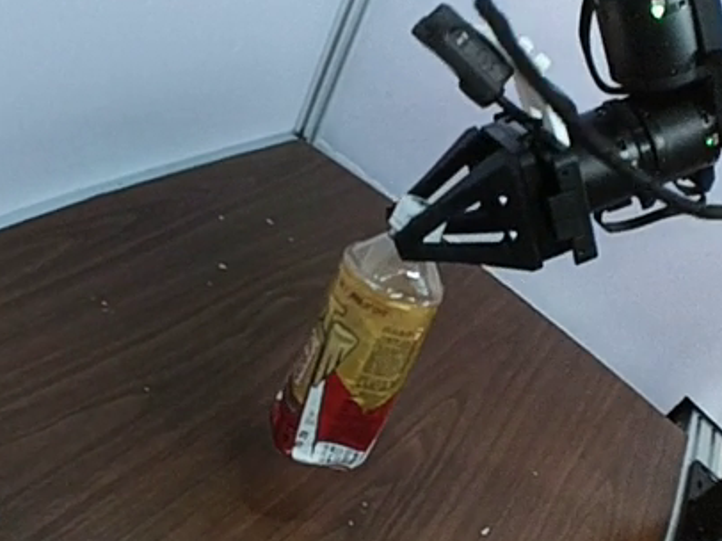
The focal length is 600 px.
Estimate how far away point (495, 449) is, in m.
0.541
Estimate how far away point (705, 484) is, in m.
0.585
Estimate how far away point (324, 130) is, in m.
0.925
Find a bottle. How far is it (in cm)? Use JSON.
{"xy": [333, 404], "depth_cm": 37.6}
